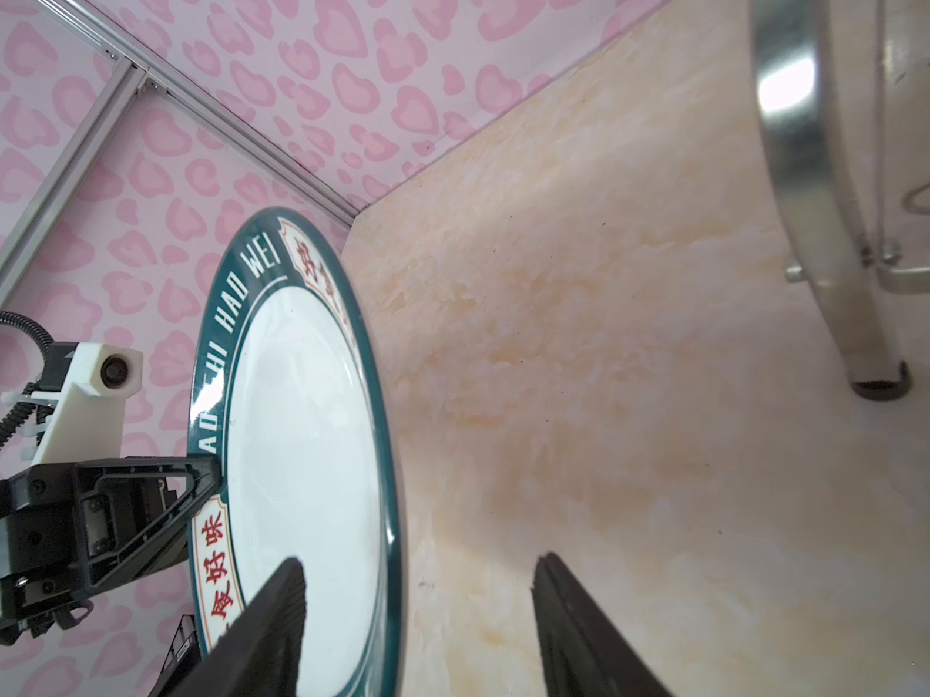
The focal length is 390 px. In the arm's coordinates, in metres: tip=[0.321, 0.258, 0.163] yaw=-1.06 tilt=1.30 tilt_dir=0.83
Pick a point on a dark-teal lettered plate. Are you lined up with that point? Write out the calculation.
Dark-teal lettered plate: at (305, 458)
Where the gripper would land if lowered vertically: (676, 630)
Error right in the picture ≈ -0.057 m
Error up in the picture ≈ 0.049 m
Picture right, in the arm's axes = (cos(yaw), sin(yaw)) = (cos(-1.06), sin(-1.06)) = (0.489, -0.872)
Picture up, in the arm's axes = (-sin(yaw), cos(yaw)) = (0.872, 0.489)
Move = error right × picture right + error up × picture up = -0.057 × (0.489, -0.872) + 0.049 × (0.872, 0.489) = (0.015, 0.074) m
Goal = tip + move = (0.321, 0.258) + (0.015, 0.074) = (0.336, 0.332) m
Distance to move = √(0.015² + 0.074²) = 0.076 m
Lined up (within 0.02 m)? 0.076 ≥ 0.02, so no
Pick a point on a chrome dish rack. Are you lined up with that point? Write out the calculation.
Chrome dish rack: at (805, 184)
Where the gripper would land if lowered vertically: (676, 630)
Error right in the picture ≈ 0.105 m
Error up in the picture ≈ 0.069 m
Picture right, in the arm's axes = (cos(yaw), sin(yaw)) = (cos(-1.06), sin(-1.06)) = (0.489, -0.872)
Picture up, in the arm's axes = (-sin(yaw), cos(yaw)) = (0.872, 0.489)
Move = error right × picture right + error up × picture up = 0.105 × (0.489, -0.872) + 0.069 × (0.872, 0.489) = (0.112, -0.058) m
Goal = tip + move = (0.321, 0.258) + (0.112, -0.058) = (0.433, 0.200) m
Distance to move = √(0.112² + (-0.058)²) = 0.126 m
Lined up (within 0.02 m)? 0.126 ≥ 0.02, so no
